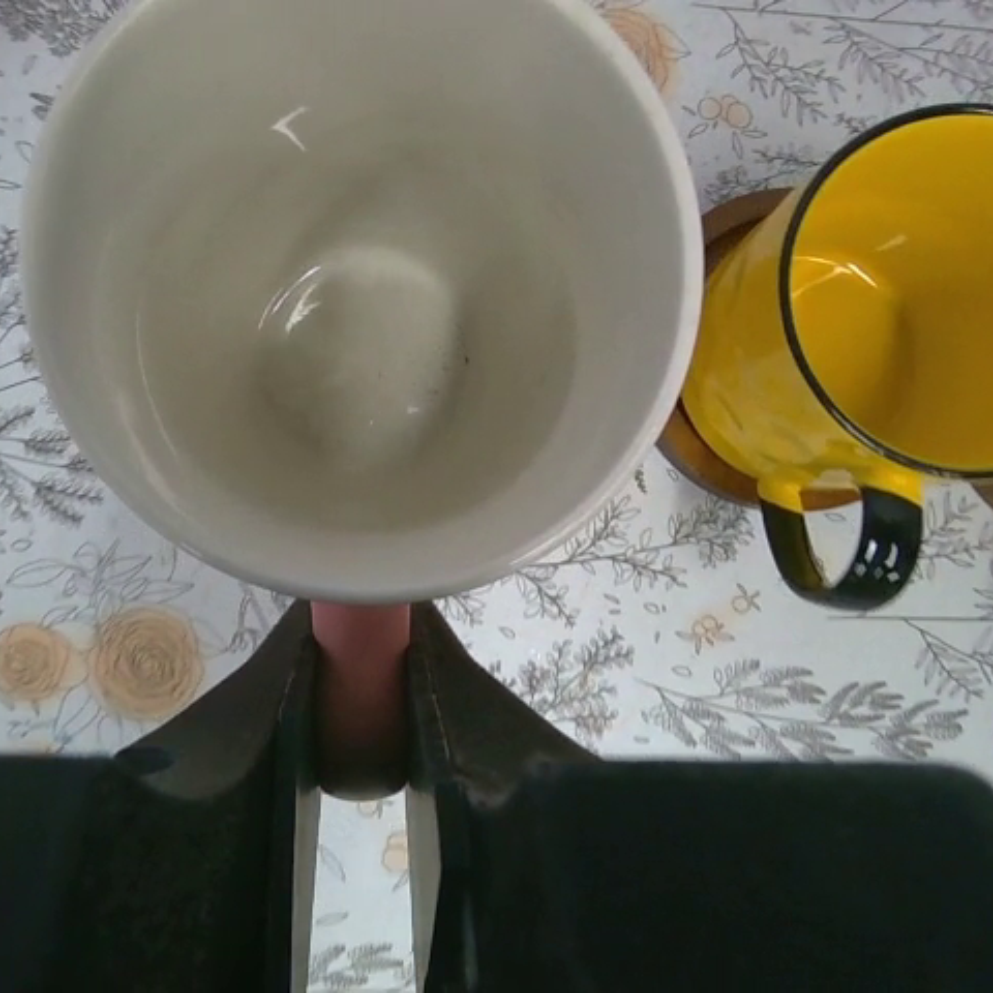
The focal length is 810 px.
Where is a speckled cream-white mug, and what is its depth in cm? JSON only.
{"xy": [363, 253], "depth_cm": 13.3}
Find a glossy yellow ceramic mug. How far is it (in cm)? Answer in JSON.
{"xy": [867, 360], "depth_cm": 26.0}
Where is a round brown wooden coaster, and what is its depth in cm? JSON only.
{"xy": [706, 466], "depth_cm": 26.5}
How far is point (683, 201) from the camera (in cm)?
9.5
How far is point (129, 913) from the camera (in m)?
0.039
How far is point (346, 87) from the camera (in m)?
0.109
